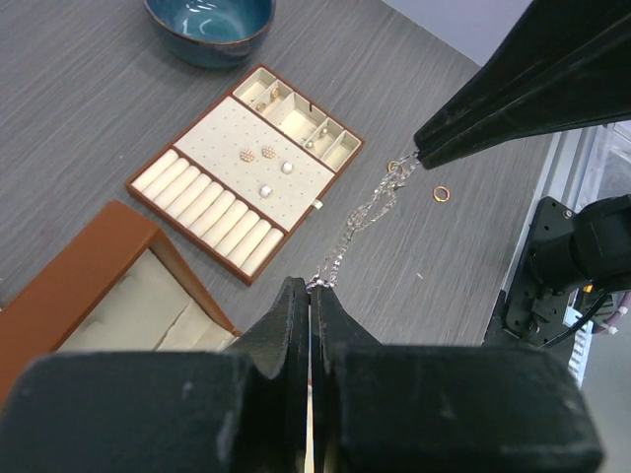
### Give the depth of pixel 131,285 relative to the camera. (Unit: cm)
19.3 cm.

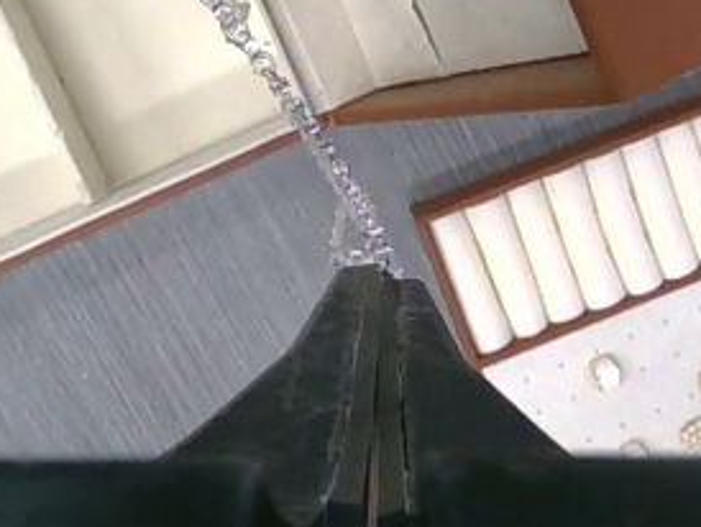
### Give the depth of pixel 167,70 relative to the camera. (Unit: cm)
36.8 cm.

